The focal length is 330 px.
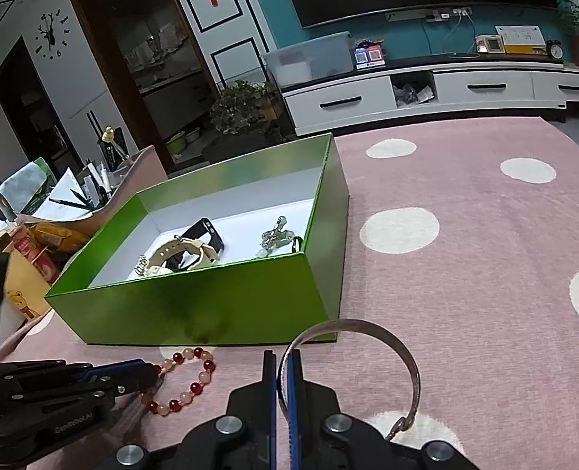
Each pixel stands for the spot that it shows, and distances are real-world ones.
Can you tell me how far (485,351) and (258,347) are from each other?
0.499 feet

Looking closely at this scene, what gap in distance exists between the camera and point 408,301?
0.685 feet

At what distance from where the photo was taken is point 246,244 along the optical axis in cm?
33.8

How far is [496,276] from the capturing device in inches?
7.75

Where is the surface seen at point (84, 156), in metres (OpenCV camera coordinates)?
(-1.999, -0.841, 2.697)

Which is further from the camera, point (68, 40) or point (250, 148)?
point (68, 40)

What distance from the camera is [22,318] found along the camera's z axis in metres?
0.41

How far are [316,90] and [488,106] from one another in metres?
0.96

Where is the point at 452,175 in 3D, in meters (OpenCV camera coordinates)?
(0.181, -0.071, 0.328)

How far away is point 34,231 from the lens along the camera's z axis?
44.9 centimetres

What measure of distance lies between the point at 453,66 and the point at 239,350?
1.78m

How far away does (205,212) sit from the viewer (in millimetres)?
410

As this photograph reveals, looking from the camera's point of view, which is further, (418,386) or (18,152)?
(18,152)

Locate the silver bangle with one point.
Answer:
(394, 351)

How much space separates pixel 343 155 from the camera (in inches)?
18.28

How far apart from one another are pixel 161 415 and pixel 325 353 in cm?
12.3

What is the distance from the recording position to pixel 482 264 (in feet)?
0.69

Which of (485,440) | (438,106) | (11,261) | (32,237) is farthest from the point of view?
(438,106)
